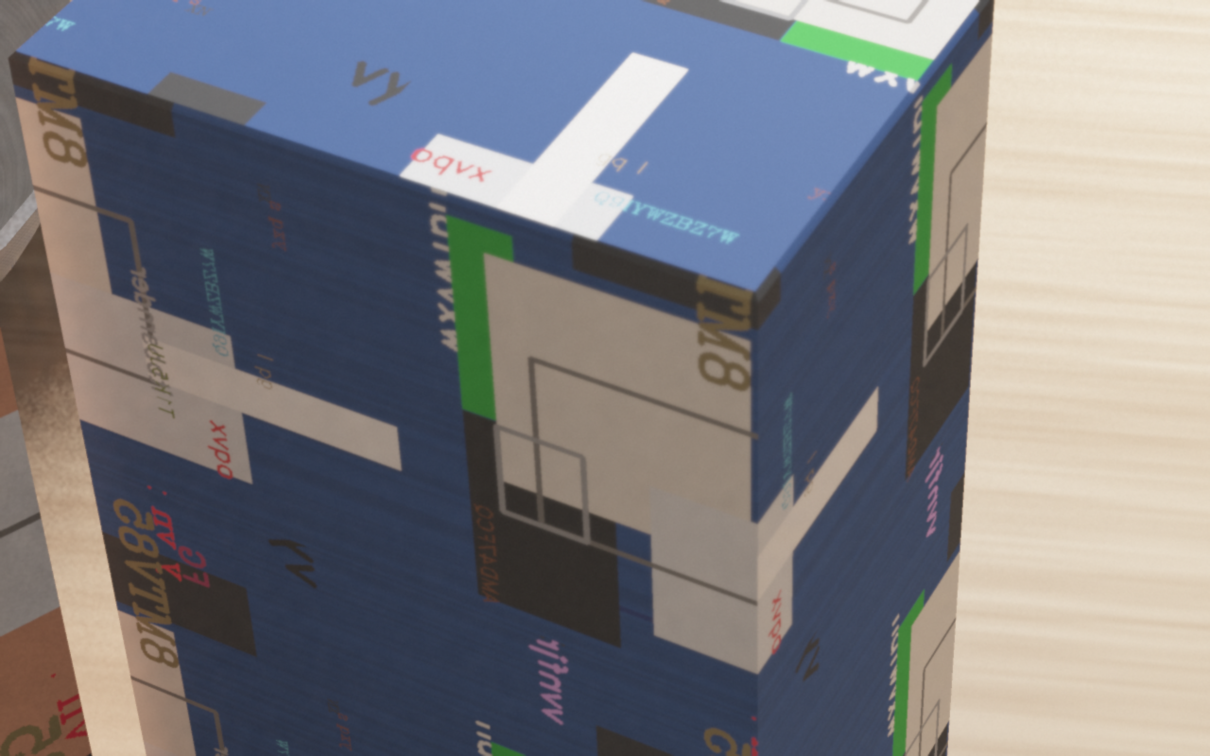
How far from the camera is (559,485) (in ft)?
1.269

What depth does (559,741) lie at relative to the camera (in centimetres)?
42.1

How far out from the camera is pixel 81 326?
0.416 m

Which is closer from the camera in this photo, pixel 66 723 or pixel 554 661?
pixel 554 661

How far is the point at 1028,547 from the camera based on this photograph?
0.542 metres

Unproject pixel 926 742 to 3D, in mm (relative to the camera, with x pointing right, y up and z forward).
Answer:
(49, -55, 475)

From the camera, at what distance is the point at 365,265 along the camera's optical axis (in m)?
0.379

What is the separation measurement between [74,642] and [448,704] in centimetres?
12.5

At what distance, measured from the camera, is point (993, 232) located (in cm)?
60.5

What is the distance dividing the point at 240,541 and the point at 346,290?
0.059 m

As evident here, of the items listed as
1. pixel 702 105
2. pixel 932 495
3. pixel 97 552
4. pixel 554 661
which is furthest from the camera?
pixel 97 552

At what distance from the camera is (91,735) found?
0.517 metres

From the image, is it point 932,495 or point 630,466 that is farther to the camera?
point 932,495

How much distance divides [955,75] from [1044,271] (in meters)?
0.213

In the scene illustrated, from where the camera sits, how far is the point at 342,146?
372 millimetres

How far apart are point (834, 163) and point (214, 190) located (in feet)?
0.253

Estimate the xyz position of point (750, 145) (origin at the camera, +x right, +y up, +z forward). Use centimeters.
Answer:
(1.7, 2.8, 36.9)

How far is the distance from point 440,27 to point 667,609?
78 millimetres

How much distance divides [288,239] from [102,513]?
76mm

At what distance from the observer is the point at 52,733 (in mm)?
461

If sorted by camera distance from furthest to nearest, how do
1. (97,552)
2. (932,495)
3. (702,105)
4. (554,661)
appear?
(97,552)
(932,495)
(554,661)
(702,105)

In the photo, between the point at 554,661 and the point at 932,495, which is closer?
the point at 554,661

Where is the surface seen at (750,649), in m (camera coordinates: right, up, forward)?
(0.018, -0.034, 0.388)
